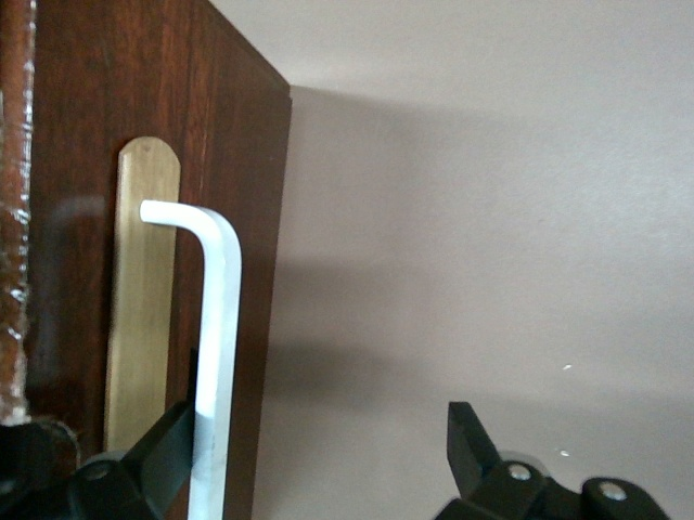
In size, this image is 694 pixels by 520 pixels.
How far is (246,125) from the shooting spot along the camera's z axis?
22.3 cm

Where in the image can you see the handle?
(218,356)

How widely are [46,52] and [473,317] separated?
240 millimetres

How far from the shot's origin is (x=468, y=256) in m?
0.265

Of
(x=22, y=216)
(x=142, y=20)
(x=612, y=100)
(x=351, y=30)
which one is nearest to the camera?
(x=22, y=216)

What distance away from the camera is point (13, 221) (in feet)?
0.363

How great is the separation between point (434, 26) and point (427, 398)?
0.238m

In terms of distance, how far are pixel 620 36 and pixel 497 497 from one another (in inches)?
10.47

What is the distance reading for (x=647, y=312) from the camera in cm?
24.5

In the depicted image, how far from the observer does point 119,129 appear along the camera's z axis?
0.459 feet

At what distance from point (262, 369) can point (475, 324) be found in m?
0.147

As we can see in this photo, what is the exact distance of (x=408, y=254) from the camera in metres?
0.273

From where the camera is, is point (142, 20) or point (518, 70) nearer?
point (142, 20)

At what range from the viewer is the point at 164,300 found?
0.538 ft

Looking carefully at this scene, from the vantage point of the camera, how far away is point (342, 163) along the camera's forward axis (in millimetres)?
279

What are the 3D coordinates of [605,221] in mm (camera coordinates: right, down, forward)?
(151, -26, 247)

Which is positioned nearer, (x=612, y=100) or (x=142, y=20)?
(x=142, y=20)

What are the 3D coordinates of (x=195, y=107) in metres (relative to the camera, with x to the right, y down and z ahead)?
(-0.066, -0.067, 0.178)
